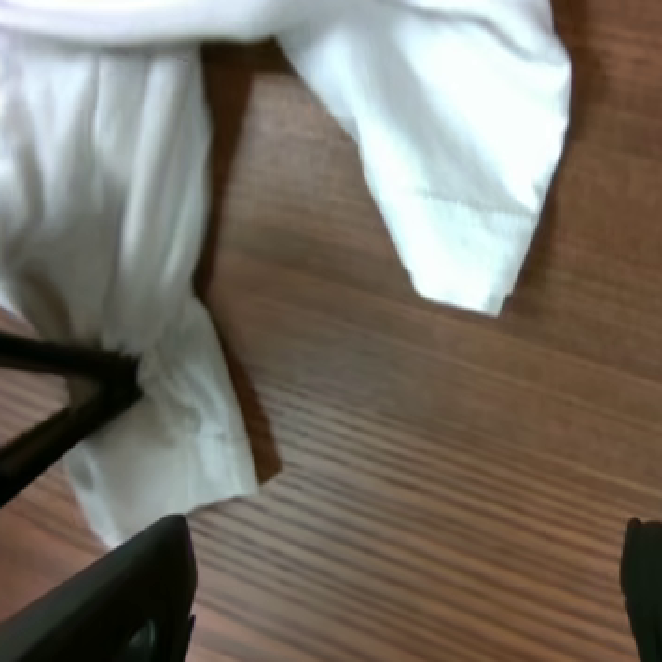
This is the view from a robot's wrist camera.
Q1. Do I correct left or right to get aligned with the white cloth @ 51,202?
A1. left

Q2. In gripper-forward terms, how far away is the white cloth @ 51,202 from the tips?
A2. 5.6in

